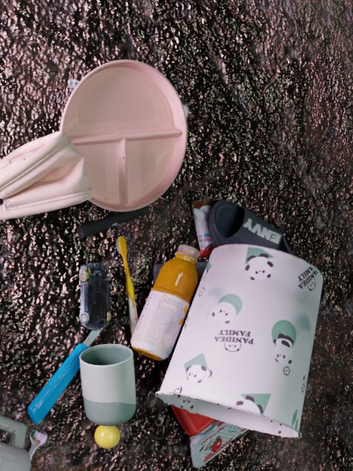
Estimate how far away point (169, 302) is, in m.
1.154
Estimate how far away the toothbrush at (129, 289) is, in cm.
119.4
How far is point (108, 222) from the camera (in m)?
1.156
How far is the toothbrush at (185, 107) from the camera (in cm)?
116.6
